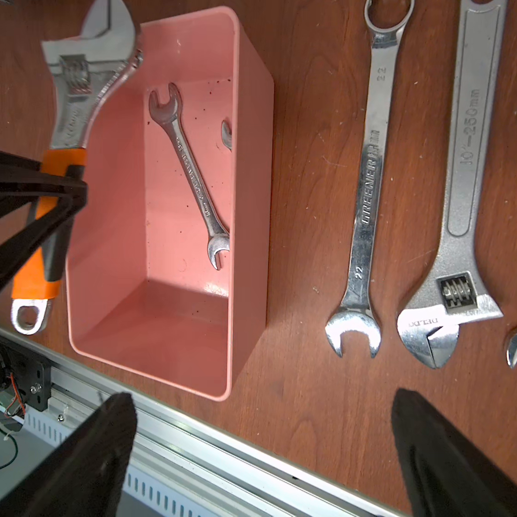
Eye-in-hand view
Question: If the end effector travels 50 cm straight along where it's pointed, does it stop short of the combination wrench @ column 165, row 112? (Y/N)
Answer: N

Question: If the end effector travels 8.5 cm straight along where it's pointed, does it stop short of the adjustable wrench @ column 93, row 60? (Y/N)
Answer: Y

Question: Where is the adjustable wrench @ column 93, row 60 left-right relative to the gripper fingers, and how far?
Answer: 10.9 cm to the left or so.

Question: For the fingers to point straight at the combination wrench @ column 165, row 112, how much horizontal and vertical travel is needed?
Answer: Jog 10.2 cm to the left and 5.4 cm up.

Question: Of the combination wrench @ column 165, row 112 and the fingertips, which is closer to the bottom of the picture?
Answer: The fingertips are nearer the bottom of the picture than the combination wrench @ column 165, row 112.

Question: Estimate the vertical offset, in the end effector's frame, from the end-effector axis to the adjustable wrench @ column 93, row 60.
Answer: Target offset 9.3 cm up.

